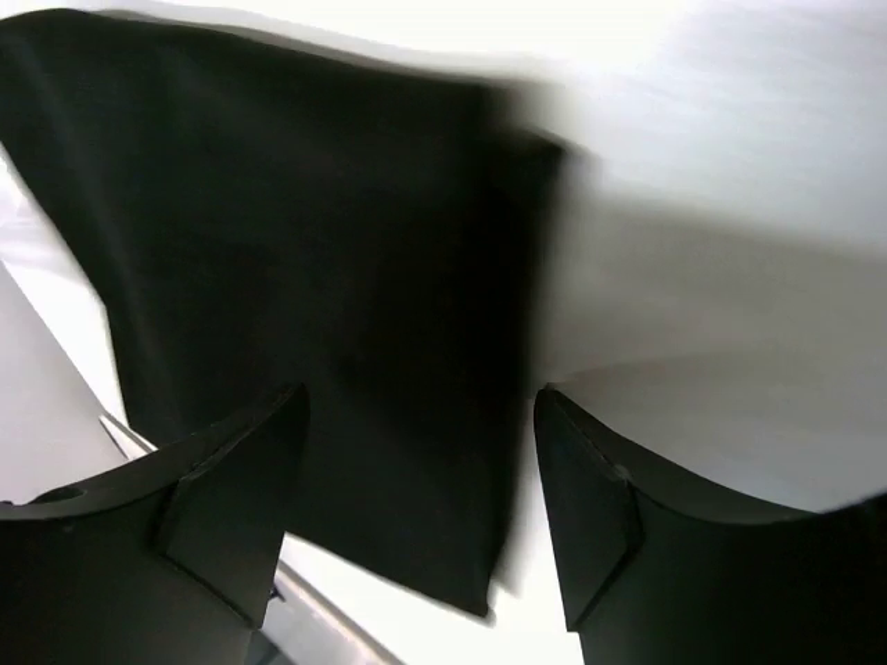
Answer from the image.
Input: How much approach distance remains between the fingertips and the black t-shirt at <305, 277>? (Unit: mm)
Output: 39 mm ahead.
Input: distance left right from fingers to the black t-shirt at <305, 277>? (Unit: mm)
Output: 37 mm left to line up with the black t-shirt at <305, 277>.
